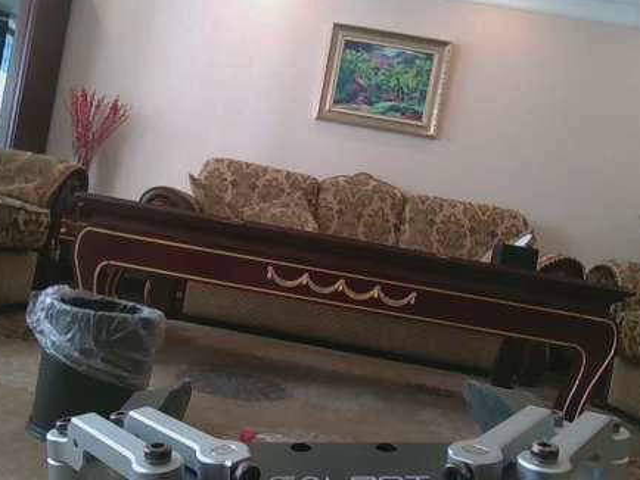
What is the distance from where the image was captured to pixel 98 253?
1.770 m

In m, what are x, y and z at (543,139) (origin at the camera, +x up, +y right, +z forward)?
(0.658, 1.457, 3.842)

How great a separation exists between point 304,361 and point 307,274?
788 millimetres

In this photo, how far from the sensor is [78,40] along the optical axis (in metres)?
3.929

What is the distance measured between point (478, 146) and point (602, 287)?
2298 mm

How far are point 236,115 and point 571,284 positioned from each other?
2.716m

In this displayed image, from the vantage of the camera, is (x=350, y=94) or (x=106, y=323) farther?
(x=350, y=94)

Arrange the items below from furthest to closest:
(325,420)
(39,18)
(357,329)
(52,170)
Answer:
(39,18) → (357,329) → (52,170) → (325,420)

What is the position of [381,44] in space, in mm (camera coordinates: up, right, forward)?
(1287, 401, 3872)

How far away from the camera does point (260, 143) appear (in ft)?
12.737

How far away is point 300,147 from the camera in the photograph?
3876 mm

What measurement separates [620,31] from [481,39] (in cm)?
89.8

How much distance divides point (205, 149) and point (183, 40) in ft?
2.476

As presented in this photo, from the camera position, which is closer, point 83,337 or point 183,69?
point 83,337

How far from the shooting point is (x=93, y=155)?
12.663 ft

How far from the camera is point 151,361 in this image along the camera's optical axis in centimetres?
113.2

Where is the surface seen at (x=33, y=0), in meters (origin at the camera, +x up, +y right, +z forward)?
(1.467, -1.756, 3.512)

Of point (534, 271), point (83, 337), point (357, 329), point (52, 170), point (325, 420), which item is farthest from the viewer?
point (357, 329)

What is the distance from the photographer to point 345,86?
152.55 inches

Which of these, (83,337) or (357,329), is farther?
(357,329)

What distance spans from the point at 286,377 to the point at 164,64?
2.673m

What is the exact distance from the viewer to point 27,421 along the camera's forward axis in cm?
111.9

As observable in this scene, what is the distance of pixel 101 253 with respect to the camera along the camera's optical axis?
1.770 m
